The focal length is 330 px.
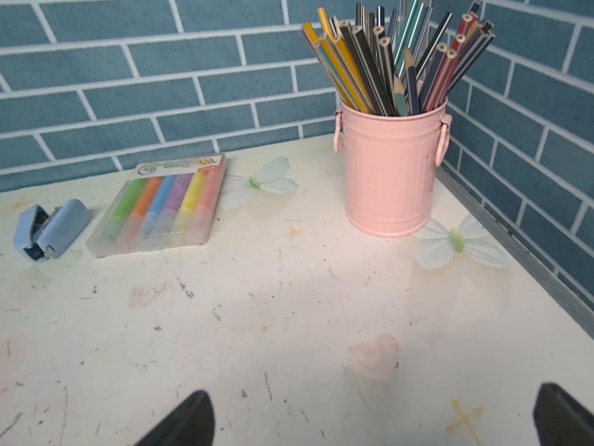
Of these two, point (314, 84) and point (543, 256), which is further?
point (314, 84)

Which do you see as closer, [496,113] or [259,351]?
[259,351]

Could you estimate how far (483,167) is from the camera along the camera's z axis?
381 mm

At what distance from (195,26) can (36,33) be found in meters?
0.156

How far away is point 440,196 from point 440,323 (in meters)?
0.159

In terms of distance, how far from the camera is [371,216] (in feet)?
1.035

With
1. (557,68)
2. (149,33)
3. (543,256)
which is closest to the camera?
(557,68)

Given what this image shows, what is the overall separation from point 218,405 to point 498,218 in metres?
0.354

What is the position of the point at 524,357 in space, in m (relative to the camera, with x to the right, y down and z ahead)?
(0.161, 0.091, 0.208)

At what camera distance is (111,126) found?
48.6 cm

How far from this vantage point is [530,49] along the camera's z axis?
0.896 feet

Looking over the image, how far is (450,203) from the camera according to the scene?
1.114 ft

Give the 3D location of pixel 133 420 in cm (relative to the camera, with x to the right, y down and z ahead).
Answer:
(-9.8, 11.5, 23.5)

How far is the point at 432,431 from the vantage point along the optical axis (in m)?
0.190

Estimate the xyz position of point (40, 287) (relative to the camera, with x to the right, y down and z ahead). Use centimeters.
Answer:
(-21.2, 5.1, 34.0)

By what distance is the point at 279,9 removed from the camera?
43.4cm

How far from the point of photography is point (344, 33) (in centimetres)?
20.8

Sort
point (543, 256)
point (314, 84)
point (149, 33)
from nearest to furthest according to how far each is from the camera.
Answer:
point (543, 256) < point (149, 33) < point (314, 84)

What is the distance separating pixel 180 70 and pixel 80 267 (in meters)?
0.248

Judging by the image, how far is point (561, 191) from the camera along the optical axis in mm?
272

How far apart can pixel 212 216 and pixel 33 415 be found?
0.599ft

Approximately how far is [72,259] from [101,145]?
0.627 feet

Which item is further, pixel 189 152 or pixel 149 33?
pixel 189 152
